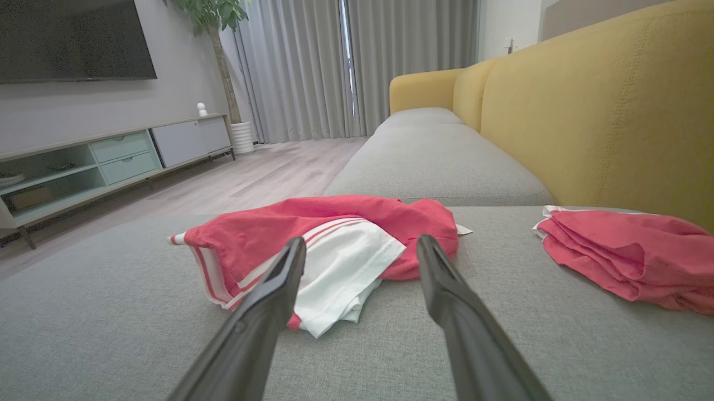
Along the camera's viewing axis, the spot at pixel [154, 208] is 1.81 m out.
The spot at pixel [222, 262] lies at a distance from the spot at pixel [409, 48] of about 3.65 m.
The spot at pixel [61, 231] is at a depth of 1.61 m.
